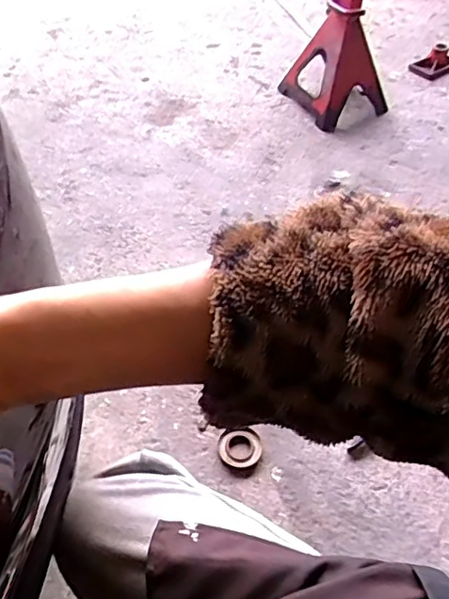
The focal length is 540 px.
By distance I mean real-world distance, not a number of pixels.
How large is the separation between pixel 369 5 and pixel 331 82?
0.607 metres

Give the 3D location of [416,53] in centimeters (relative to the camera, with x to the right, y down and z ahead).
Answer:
(59.5, -76.3, 169.5)

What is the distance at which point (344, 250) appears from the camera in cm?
28.9

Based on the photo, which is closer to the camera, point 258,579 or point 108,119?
point 258,579

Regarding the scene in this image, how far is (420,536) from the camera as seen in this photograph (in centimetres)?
83.8

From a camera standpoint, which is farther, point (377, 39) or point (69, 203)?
point (377, 39)

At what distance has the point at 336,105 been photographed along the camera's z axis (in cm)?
150.9

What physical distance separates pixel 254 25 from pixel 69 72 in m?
0.624

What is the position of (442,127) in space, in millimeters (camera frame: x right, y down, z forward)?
(609, -479, 1525)

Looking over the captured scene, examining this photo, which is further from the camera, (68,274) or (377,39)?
(377,39)

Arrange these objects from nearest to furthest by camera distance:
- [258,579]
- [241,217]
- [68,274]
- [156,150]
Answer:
1. [258,579]
2. [68,274]
3. [241,217]
4. [156,150]

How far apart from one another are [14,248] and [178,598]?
39.0 cm

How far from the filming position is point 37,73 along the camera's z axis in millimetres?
1701

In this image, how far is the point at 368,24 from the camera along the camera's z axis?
1853 millimetres

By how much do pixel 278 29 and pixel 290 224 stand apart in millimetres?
1708

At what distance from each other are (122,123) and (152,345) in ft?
4.595

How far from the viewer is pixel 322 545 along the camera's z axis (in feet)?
2.739

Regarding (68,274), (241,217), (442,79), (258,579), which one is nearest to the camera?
(258,579)

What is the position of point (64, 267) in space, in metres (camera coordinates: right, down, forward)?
(-0.355, -0.072, 1.199)

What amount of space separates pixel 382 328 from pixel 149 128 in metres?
1.400

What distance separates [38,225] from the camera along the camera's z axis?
595 millimetres

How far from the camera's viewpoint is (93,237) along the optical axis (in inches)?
49.62

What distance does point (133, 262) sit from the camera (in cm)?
121.1
